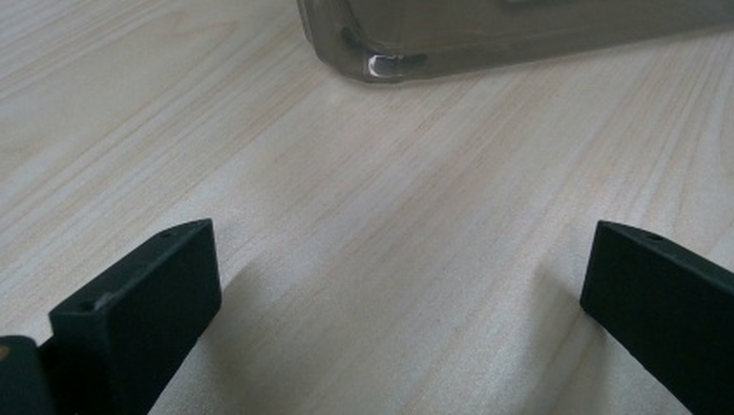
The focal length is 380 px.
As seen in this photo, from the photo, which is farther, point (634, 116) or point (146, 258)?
point (634, 116)

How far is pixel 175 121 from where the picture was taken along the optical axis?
0.123m

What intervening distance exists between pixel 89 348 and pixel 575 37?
0.171 meters

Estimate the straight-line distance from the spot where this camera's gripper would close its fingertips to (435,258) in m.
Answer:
0.015

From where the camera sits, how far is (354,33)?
0.459 ft

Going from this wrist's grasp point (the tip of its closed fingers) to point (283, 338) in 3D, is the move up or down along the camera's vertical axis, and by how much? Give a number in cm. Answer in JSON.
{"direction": "down", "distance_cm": 2.5}

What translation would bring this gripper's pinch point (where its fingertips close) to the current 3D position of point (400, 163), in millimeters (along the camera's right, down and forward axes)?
(1, -21, 3)

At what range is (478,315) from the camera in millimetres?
96

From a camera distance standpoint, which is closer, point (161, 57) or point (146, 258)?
point (146, 258)

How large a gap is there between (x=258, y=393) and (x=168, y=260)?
1.61 inches

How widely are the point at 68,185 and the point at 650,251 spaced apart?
148mm

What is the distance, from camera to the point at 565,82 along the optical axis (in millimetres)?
132

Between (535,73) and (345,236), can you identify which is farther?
(535,73)

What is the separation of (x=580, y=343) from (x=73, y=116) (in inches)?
6.55

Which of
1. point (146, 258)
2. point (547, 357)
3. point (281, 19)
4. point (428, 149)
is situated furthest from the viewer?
point (281, 19)

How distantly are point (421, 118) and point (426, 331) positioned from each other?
68mm

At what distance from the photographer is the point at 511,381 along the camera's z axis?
8.9 cm

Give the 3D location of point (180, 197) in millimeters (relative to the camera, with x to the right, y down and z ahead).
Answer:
(-55, -3, 110)

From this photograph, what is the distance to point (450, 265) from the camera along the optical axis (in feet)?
0.334

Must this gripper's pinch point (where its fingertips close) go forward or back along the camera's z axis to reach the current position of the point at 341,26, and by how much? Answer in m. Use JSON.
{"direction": "forward", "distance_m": 0.028}

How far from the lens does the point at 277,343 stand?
0.303ft

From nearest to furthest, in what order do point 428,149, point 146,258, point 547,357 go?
1. point 146,258
2. point 547,357
3. point 428,149

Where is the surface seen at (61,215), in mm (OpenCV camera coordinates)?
(-88, 2, 107)

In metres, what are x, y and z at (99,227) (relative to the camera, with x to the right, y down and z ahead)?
(-0.076, 0.006, 0.106)

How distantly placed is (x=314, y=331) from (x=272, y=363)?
0.040 ft

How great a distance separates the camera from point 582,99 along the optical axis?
129 mm

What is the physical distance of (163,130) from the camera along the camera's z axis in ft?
0.398
